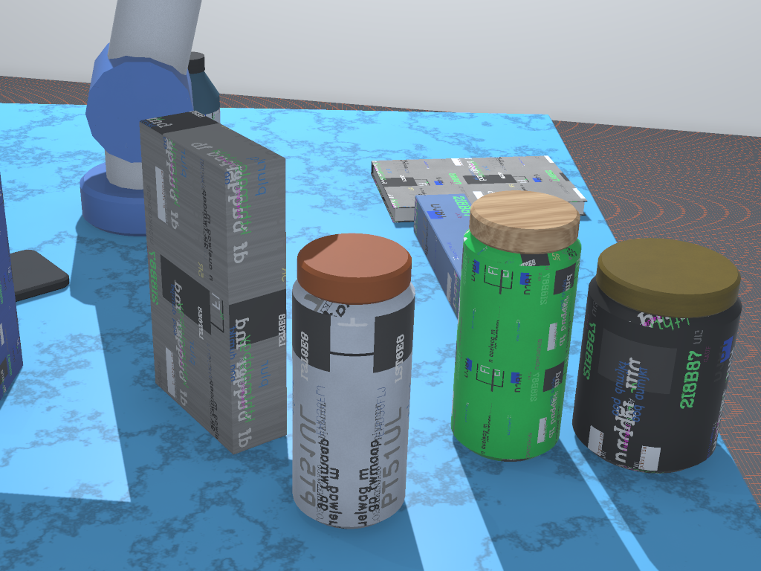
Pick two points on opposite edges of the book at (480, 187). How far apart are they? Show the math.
Actual size ~ 18.2 cm
Edges: (379, 191), (572, 184)
Size in pixels = sqrt((572 - 379)**2 + (191 - 184)**2) = 193 px
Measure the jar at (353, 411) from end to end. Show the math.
Actual size ~ 15.9 cm
Edges: (353, 233), (353, 528)
Size in pixels = 528 - 233 = 295 px
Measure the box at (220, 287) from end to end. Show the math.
Actual size ~ 19.9 cm
Edges: (210, 118), (231, 452)
Size in pixels = sqrt((231 - 210)**2 + (452 - 118)**2) = 335 px
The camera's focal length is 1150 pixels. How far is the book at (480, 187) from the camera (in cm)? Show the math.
Distance from the camera = focal length * actual size / size in pixels = 1150 * 18.2 / 193 = 108.4 cm
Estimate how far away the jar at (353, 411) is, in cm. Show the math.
Distance from the camera = focal length * actual size / size in pixels = 1150 * 15.9 / 295 = 62.0 cm
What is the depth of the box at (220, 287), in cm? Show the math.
Distance from the camera = focal length * actual size / size in pixels = 1150 * 19.9 / 335 = 68.3 cm
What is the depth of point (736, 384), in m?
2.313
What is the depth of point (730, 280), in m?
0.655
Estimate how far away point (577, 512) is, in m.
0.653
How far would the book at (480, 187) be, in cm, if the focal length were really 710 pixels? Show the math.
Distance from the camera = focal length * actual size / size in pixels = 710 * 18.2 / 193 = 67.0 cm
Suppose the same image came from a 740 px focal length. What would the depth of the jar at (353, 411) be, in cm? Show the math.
Distance from the camera = focal length * actual size / size in pixels = 740 * 15.9 / 295 = 39.9 cm
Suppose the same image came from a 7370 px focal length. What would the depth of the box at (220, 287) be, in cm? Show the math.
Distance from the camera = focal length * actual size / size in pixels = 7370 * 19.9 / 335 = 437.8 cm
